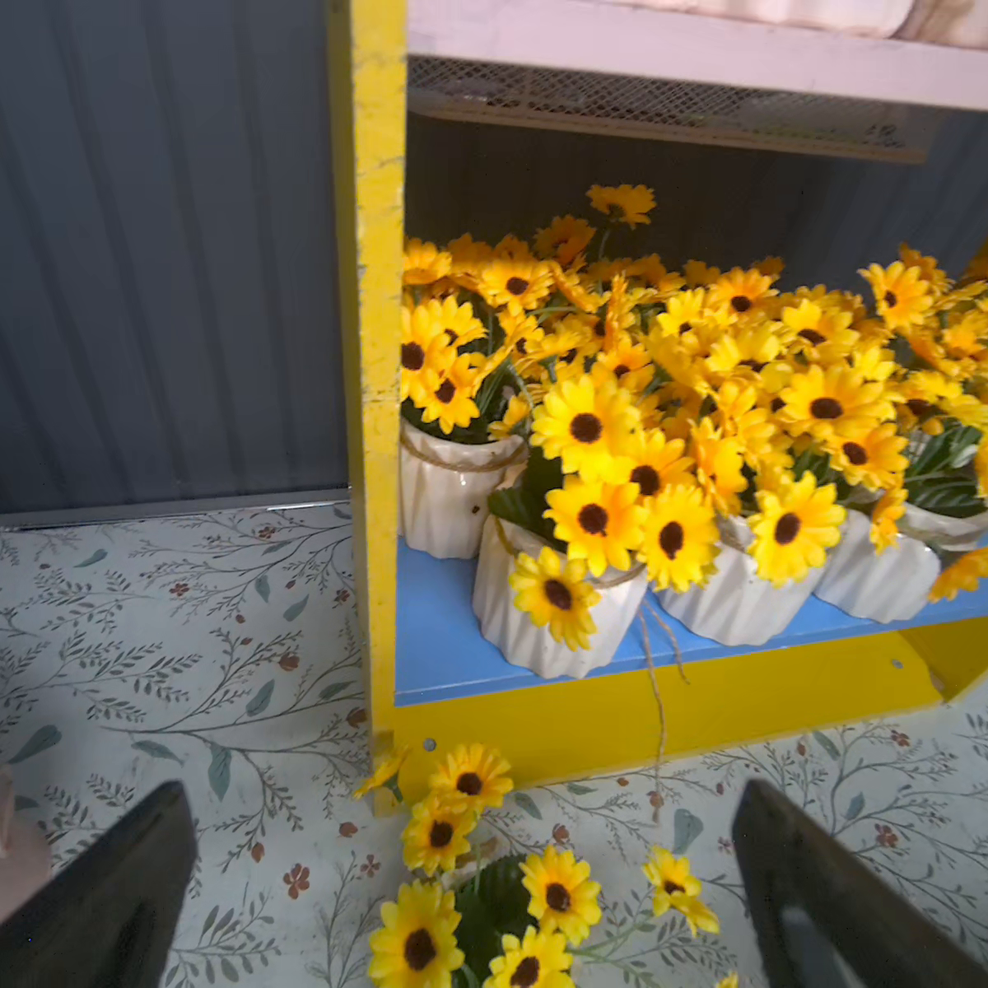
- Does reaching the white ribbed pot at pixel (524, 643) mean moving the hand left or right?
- It's right for the white ribbed pot at pixel (524, 643).
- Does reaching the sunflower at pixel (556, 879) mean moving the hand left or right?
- It's right for the sunflower at pixel (556, 879).
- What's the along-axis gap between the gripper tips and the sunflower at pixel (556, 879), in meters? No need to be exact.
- 0.09 m more.
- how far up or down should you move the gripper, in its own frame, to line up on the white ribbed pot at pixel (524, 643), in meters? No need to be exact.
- The up/down move of the end effector in its own frame that lines it up with the white ribbed pot at pixel (524, 643) is 0.11 m down.
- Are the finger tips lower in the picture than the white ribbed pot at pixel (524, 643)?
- Yes.
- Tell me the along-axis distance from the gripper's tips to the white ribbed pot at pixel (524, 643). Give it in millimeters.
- 161 mm along the approach axis.
